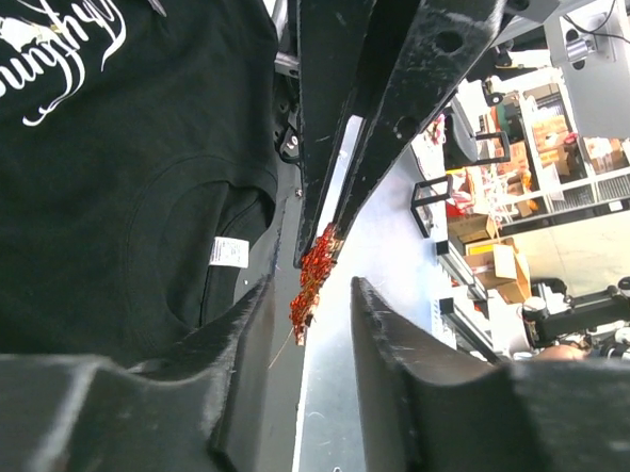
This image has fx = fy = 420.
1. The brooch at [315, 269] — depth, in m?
Estimated at 0.163 m.
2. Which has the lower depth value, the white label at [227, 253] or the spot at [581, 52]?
The white label at [227, 253], I think.
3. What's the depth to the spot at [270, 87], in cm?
Somewhere near 43.2 cm.
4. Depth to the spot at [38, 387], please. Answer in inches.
The camera is 1.3 in from the spot at [38, 387].
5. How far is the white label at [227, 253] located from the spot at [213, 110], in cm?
Looks like 13.0 cm.
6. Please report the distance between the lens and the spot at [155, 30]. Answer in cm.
Maybe 32.5 cm.
